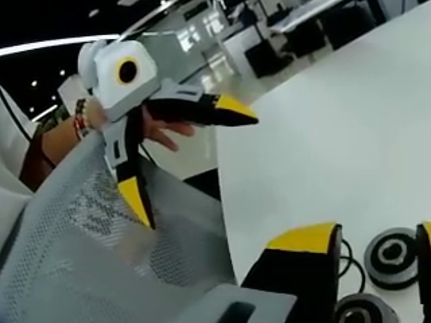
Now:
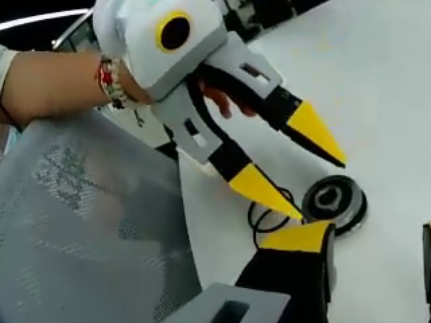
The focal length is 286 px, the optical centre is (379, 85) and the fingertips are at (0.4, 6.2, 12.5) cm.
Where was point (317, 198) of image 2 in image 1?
[380, 252]
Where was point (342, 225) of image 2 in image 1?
[407, 279]
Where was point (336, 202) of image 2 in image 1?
[400, 257]
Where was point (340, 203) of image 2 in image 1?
[404, 259]
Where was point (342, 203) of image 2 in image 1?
[407, 259]
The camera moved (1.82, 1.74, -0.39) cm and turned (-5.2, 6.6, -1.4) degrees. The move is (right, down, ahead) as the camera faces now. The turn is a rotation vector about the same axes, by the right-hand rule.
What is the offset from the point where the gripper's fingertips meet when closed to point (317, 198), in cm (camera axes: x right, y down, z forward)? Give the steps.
Match in image 1: (380, 252)
Lens distortion: too large to triangulate
Depth ≈ 17.3 cm
Right of the camera ≈ -4.1 cm
Down from the camera ≈ 7.4 cm
Offset = (right, down, depth) - fingertips = (-4.1, 7.4, 17.3) - (0.4, 6.2, 12.5) = (-4.5, 1.2, 4.8) cm
Between the fingers? no
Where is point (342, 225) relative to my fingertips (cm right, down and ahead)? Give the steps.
Match in image 1: (407, 279)
Lens distortion: too large to triangulate
Depth ≈ 15.8 cm
Right of the camera ≈ -2.2 cm
Down from the camera ≈ 8.5 cm
Offset = (right, down, depth) - fingertips = (-2.2, 8.5, 15.8) - (0.4, 6.2, 12.5) = (-2.6, 2.3, 3.3) cm
Between the fingers? no
